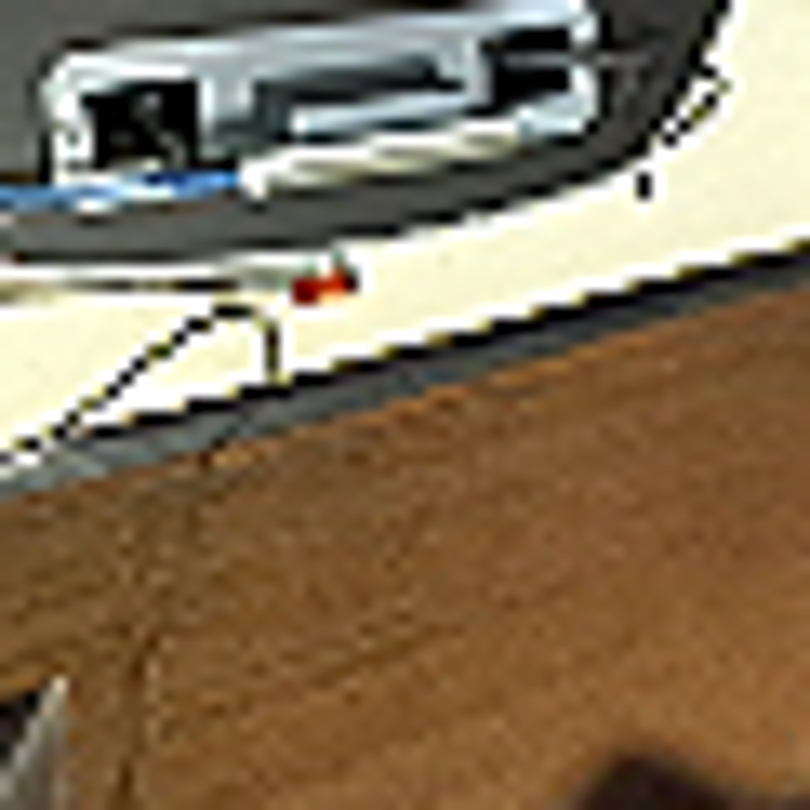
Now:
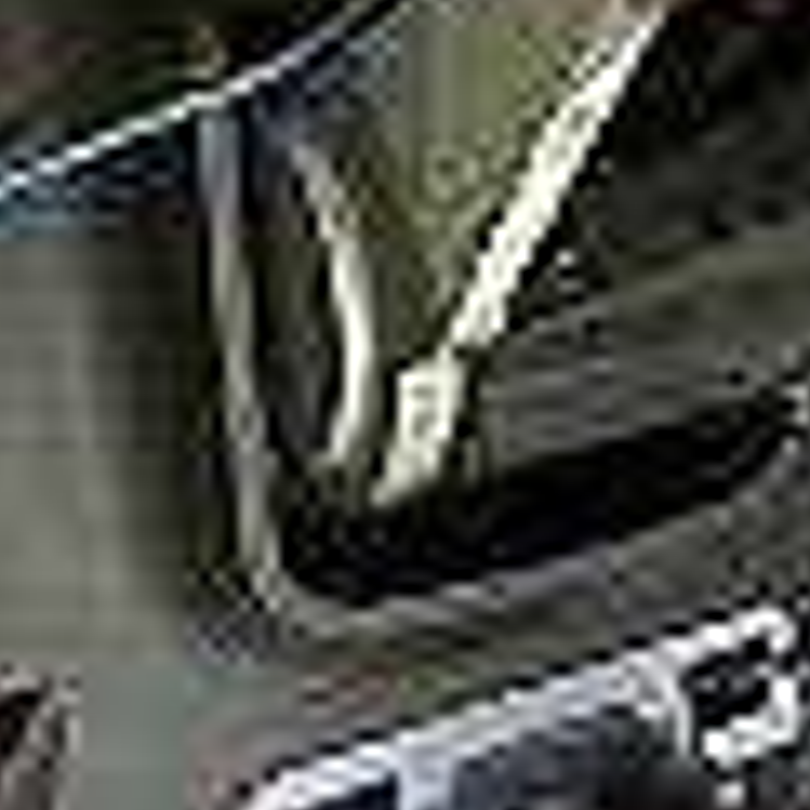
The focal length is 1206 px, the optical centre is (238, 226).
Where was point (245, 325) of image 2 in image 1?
out of view
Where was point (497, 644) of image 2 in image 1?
out of view
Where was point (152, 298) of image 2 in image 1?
out of view
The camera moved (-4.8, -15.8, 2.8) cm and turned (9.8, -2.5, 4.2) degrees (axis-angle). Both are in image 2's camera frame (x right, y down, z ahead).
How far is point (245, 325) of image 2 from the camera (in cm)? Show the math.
In image 1: out of view, so can't triangulate
Estimated depth ~ 33.4 cm
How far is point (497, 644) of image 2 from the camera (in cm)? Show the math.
In image 1: out of view, so can't triangulate
Estimated depth ~ 40.5 cm
